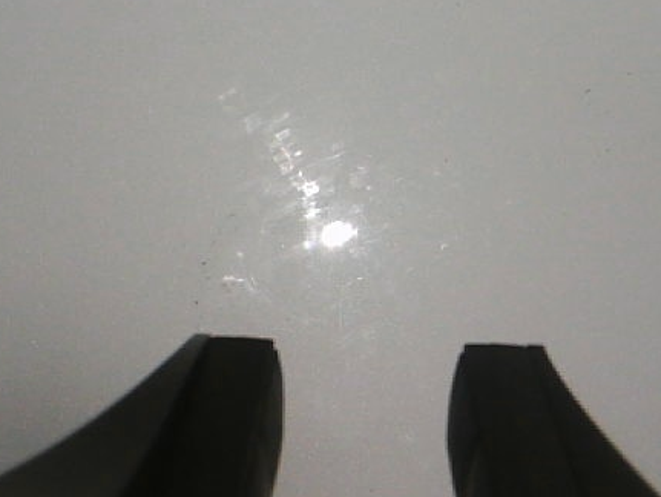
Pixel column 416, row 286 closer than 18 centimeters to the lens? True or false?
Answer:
false
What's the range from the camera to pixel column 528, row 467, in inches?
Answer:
3.4 inches or so.
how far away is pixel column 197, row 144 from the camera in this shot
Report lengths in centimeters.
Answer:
About 40.5 centimeters.
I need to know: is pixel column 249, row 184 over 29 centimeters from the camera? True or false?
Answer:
true
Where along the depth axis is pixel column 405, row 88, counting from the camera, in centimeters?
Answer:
Approximately 40.8 centimeters.
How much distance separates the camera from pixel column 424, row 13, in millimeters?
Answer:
Depth: 434 millimeters.
